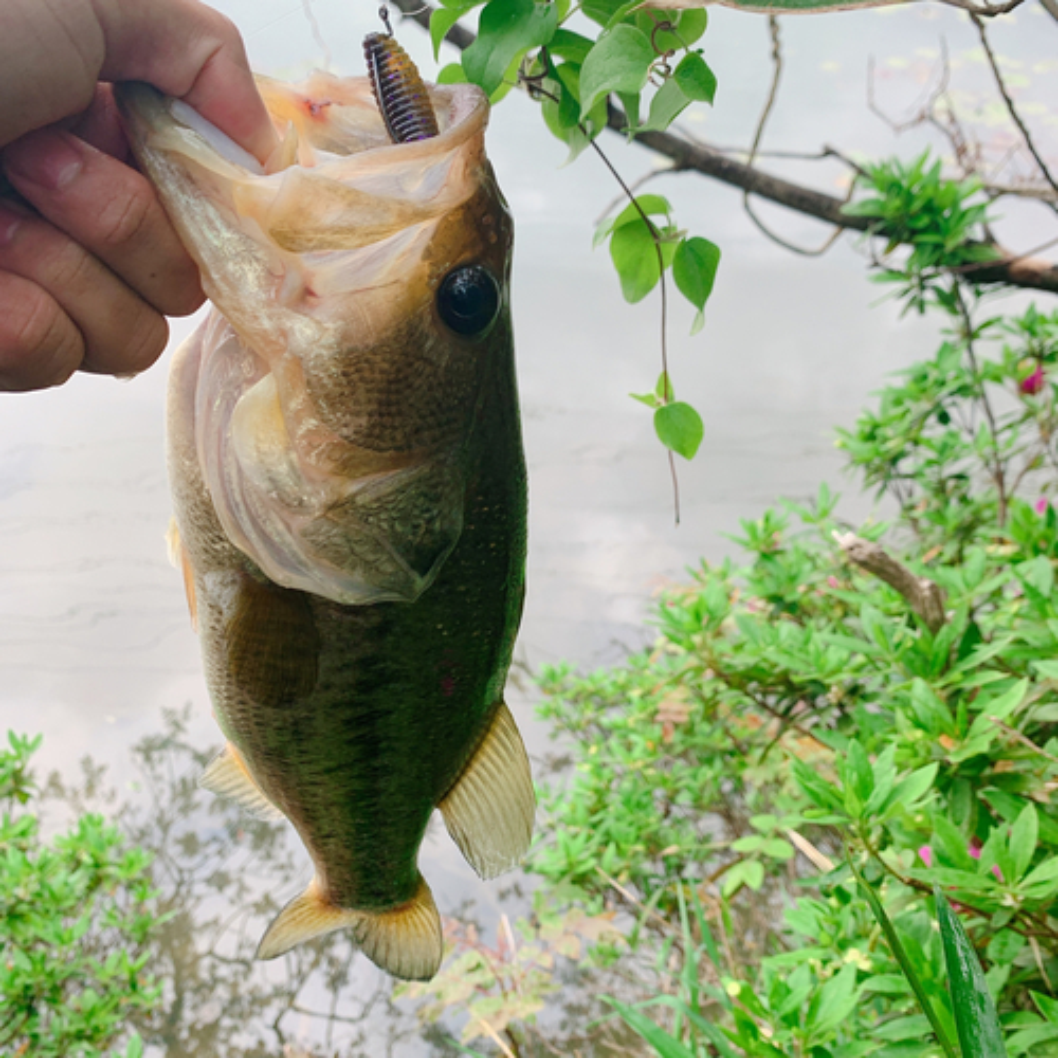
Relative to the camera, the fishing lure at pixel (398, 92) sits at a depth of 306 mm.
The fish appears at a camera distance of 361 mm.
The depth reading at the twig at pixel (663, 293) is 402 mm.
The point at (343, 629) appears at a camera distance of 396 mm.
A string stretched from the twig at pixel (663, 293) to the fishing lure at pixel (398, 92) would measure 132 mm.
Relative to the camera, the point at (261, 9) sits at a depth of 351 mm.
